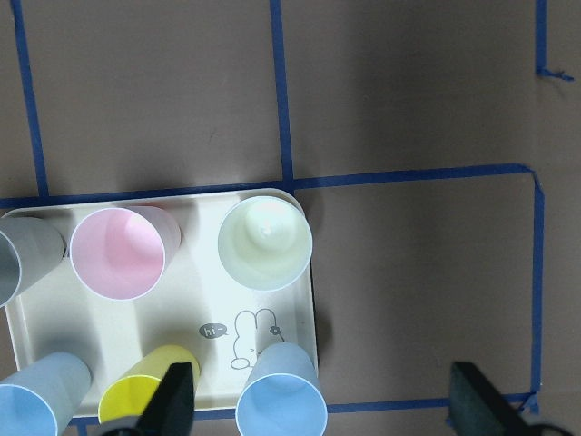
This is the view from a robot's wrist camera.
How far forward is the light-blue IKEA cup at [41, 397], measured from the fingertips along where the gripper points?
Around 17.8 cm forward.
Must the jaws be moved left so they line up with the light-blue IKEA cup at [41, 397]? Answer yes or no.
Yes
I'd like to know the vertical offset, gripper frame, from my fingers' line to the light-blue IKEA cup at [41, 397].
It's 11.3 cm down.
